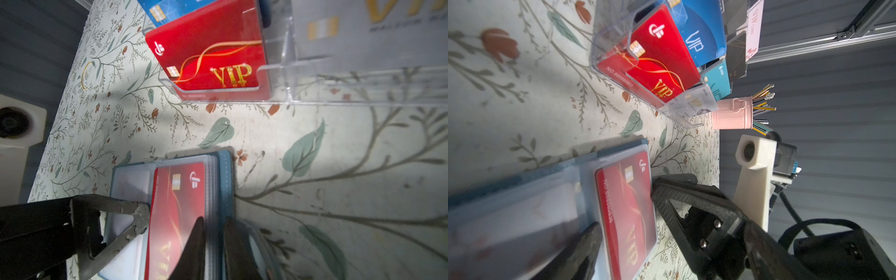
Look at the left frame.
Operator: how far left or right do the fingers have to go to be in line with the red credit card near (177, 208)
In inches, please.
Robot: left 1.0 inches
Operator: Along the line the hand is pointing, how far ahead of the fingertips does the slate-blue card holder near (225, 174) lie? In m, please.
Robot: 0.022 meters
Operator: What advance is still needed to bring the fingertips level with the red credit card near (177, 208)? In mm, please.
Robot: 17 millimeters
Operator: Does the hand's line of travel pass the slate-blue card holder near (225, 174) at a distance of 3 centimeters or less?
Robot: yes
